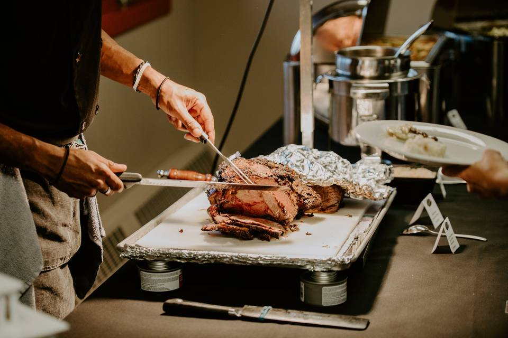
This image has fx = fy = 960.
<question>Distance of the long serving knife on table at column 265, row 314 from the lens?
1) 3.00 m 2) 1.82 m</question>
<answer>2)</answer>
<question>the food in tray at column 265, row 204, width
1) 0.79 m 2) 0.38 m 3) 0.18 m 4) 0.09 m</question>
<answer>3)</answer>
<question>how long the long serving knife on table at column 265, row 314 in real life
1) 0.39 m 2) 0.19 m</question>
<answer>1)</answer>
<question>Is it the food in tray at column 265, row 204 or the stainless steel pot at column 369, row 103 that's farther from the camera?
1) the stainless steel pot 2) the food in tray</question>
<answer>1)</answer>
